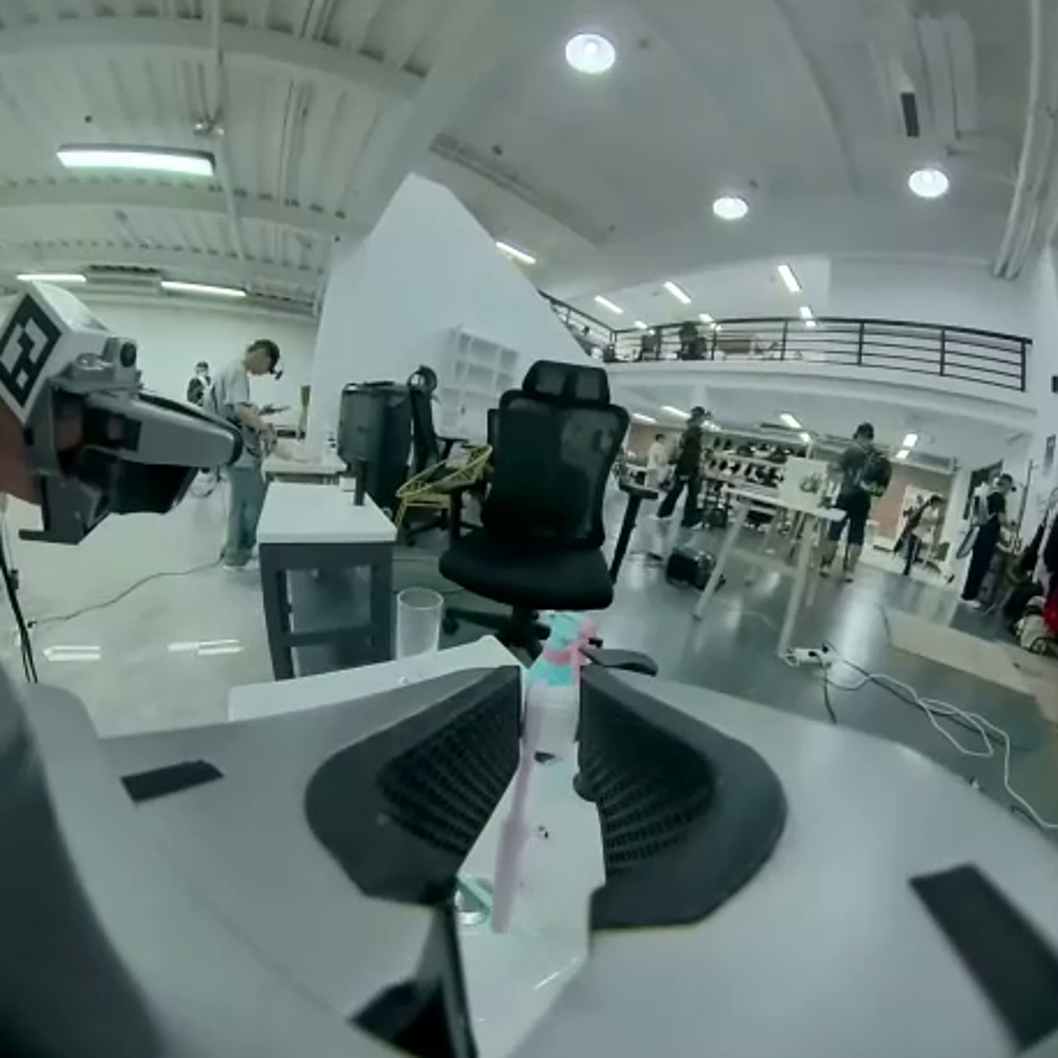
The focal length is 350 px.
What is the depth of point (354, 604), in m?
1.16
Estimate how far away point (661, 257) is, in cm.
623.7
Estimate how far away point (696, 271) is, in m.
5.94
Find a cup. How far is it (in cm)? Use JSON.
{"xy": [421, 608], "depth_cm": 40.9}
